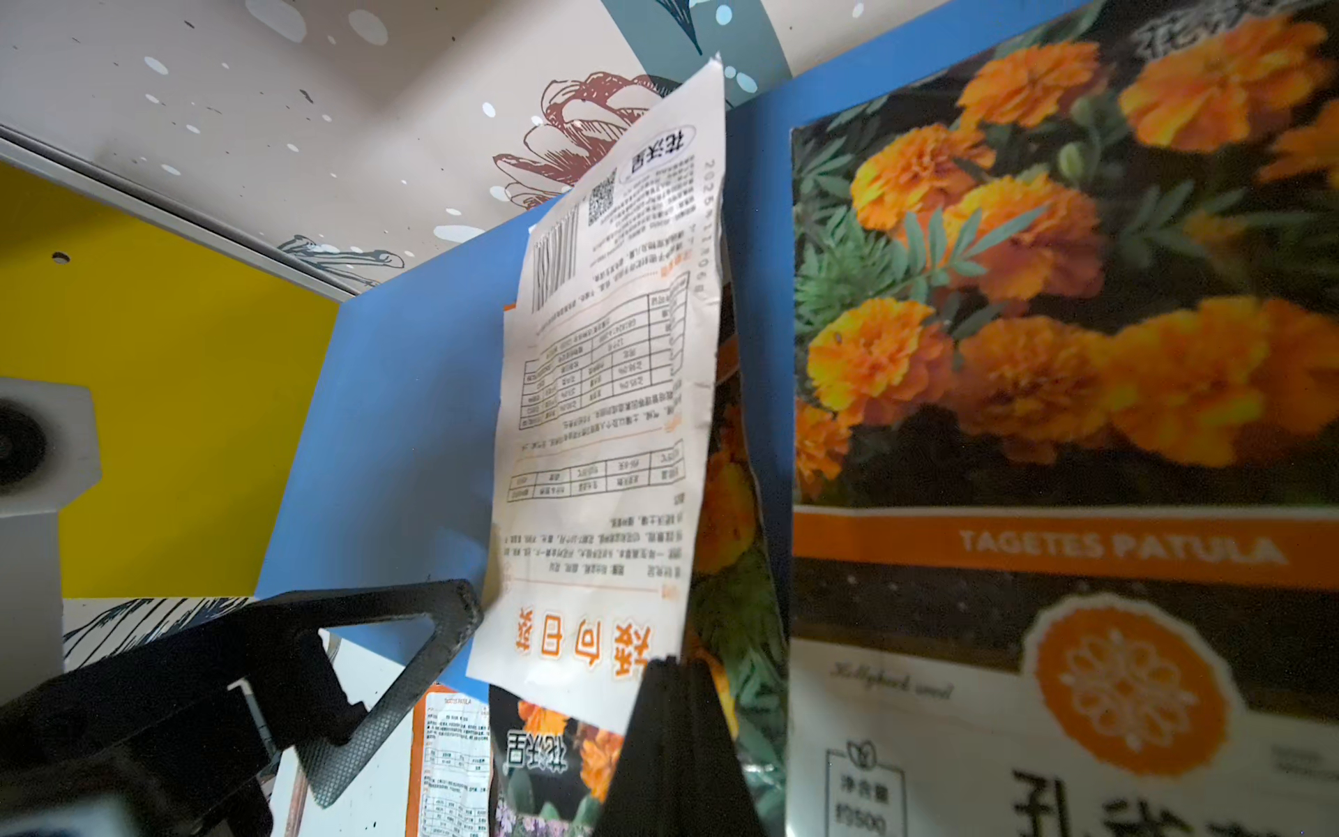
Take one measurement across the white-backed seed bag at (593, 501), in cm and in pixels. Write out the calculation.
Physical size: about 18.1 cm
Opposite edges: (571, 716), (634, 124)
Size in the image = sqrt((634 - 571)^2 + (716 - 124)^2) = 595 px
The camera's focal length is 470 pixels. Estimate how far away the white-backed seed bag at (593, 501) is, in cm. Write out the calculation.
Depth = focal length * physical size / size in the image = 470 * 18.1 / 595 = 14.3 cm
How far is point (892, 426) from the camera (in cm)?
10.7
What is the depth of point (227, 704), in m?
0.15
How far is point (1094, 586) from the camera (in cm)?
8.2
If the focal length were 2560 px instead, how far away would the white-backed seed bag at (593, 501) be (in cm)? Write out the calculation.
Depth = focal length * physical size / size in the image = 2560 * 18.1 / 595 = 77.9 cm
